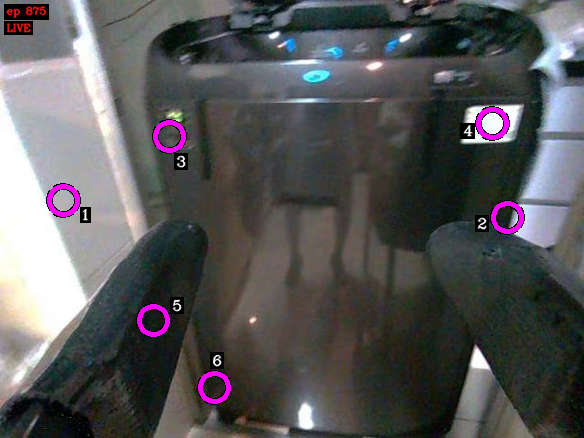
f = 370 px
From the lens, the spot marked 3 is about 539 millimeters away.
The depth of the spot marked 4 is 447 millimeters.
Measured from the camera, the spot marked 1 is 483 millimeters away.
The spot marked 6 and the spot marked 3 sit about 571 millimeters from each other.
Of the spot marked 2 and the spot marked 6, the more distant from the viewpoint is the spot marked 6.
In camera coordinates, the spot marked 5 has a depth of 69 millimeters.
